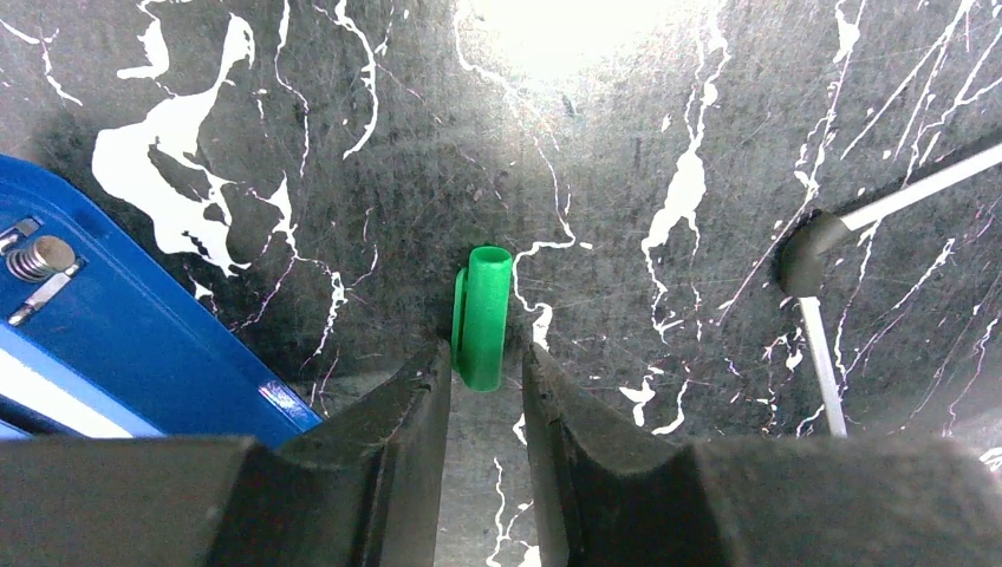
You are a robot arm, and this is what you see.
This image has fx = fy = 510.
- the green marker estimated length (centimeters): 4.1
